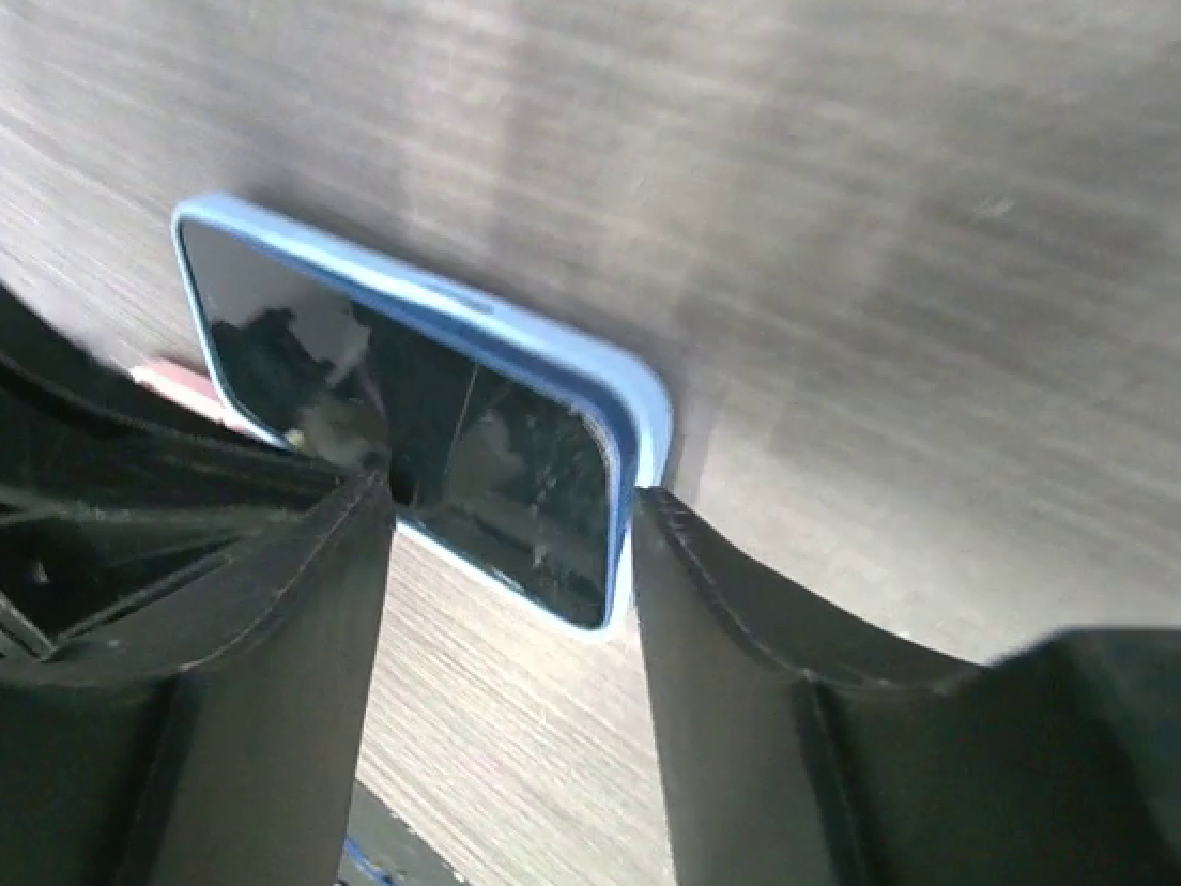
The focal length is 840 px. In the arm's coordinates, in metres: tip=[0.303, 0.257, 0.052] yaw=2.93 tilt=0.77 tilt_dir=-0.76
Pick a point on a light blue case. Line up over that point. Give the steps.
Light blue case: at (642, 414)
Going straight down, the gripper lands at: (594, 440)
Offset right in the image ≈ 0.008 m
Offset up in the image ≈ 0.007 m
Image right, in the arm's axes = (cos(yaw), sin(yaw)) = (cos(2.93), sin(2.93)) = (-0.978, 0.210)
Image up, in the arm's axes = (-sin(yaw), cos(yaw)) = (-0.210, -0.978)
Move = offset right × image right + offset up × image up = 0.008 × (-0.978, 0.210) + 0.007 × (-0.210, -0.978) = (-0.009, -0.005) m
Target = tip + move = (0.303, 0.257) + (-0.009, -0.005) = (0.294, 0.252) m
Distance to move = √((-0.009)² + (-0.005)²) = 0.010 m
Already lined up (within 0.02 m)? 0.010 < 0.02, so yes
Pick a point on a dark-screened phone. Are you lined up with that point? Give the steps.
Dark-screened phone: at (403, 414)
Going straight down, the gripper lands at: (594, 440)
Offset right in the image ≈ -0.056 m
Offset up in the image ≈ -0.015 m (measured parallel to the ground, though from here the point appears above the landing spot)
Image right, in the arm's axes = (cos(yaw), sin(yaw)) = (cos(2.93), sin(2.93)) = (-0.978, 0.210)
Image up, in the arm's axes = (-sin(yaw), cos(yaw)) = (-0.210, -0.978)
Move = offset right × image right + offset up × image up = -0.056 × (-0.978, 0.210) + (-0.015) × (-0.210, -0.978) = (0.058, 0.003) m
Target = tip + move = (0.303, 0.257) + (0.058, 0.003) = (0.361, 0.260) m
Distance to move = √(0.058² + 0.003²) = 0.058 m
Lined up (within 0.02 m)? 0.058 ≥ 0.02, so no
